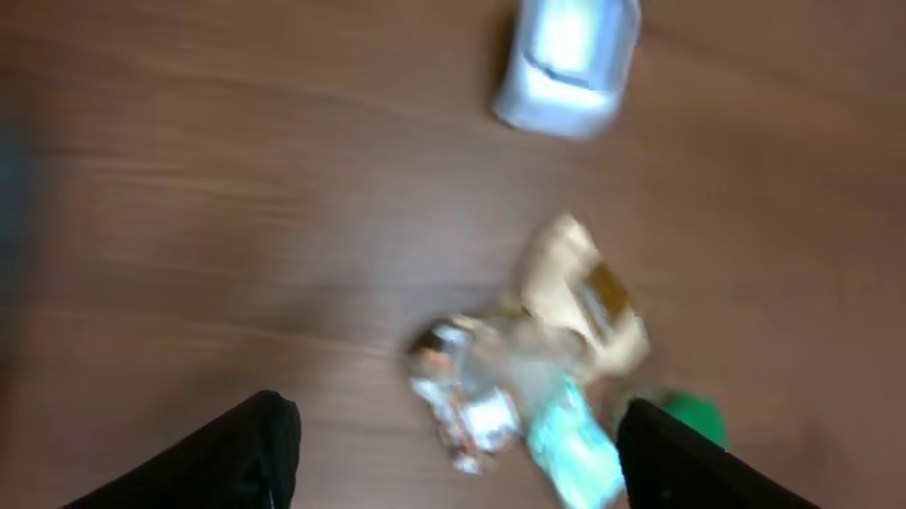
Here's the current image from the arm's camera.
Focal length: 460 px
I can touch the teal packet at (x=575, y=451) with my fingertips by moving 4.4 inches right, 10.9 inches down and 9.1 inches forward.
